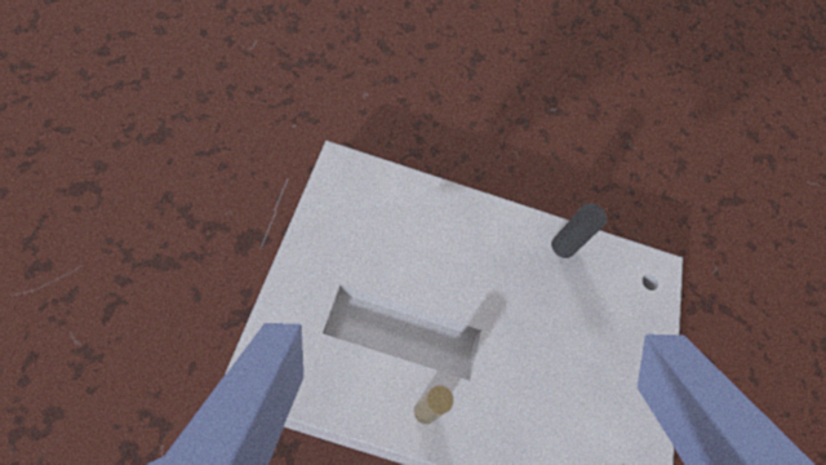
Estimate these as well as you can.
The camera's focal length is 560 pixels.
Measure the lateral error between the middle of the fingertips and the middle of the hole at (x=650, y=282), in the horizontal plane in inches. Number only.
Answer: 3.8
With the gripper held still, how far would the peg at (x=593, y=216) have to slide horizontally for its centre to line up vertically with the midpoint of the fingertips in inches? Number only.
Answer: 3.1
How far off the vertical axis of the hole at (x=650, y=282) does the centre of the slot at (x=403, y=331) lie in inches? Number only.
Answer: 3.7
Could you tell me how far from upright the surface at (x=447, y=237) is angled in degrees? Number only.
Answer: 90
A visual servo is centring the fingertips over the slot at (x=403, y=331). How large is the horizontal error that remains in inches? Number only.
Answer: 0.9
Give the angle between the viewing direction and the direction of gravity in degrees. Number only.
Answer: 28
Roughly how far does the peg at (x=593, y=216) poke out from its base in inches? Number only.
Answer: 1.0
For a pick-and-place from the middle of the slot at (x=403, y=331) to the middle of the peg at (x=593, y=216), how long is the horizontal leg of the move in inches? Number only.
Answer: 2.7
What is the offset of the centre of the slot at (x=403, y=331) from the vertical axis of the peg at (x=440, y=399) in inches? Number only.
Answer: 1.0
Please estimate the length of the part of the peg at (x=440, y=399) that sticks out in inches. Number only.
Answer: 0.9
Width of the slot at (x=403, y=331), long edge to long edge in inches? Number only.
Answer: 0.7
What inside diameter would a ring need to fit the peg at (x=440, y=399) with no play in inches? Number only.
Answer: 0.3
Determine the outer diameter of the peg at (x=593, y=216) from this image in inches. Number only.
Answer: 0.4
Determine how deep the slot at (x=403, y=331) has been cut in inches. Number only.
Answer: 0.3
